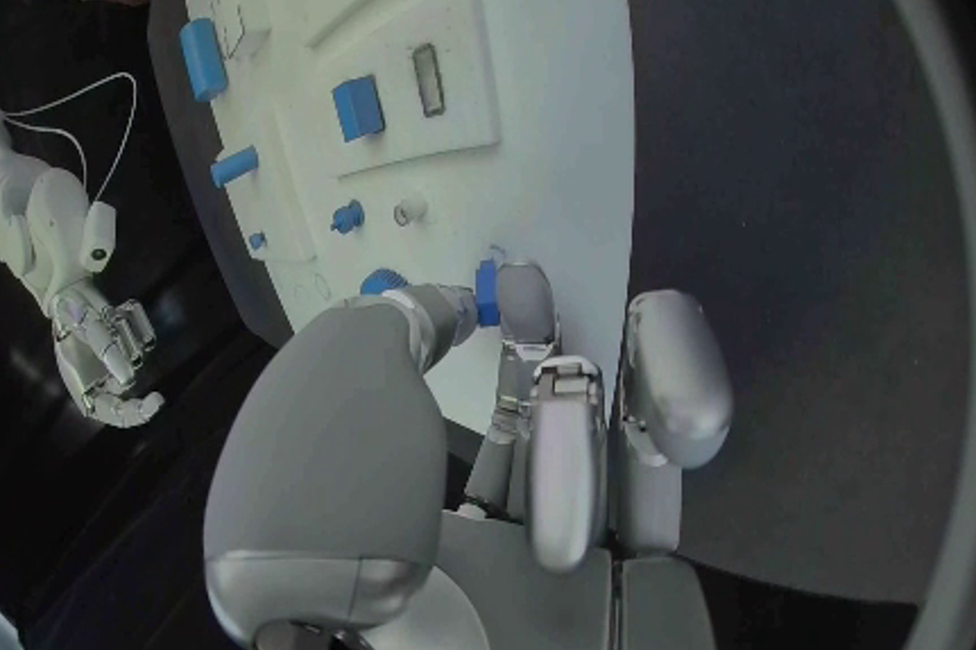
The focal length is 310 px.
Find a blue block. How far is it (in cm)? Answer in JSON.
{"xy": [358, 109], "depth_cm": 12.3}
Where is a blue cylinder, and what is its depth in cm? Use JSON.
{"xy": [234, 166], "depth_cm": 19.2}
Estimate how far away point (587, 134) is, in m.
0.096
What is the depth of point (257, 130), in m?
0.194
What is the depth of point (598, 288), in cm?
12.4
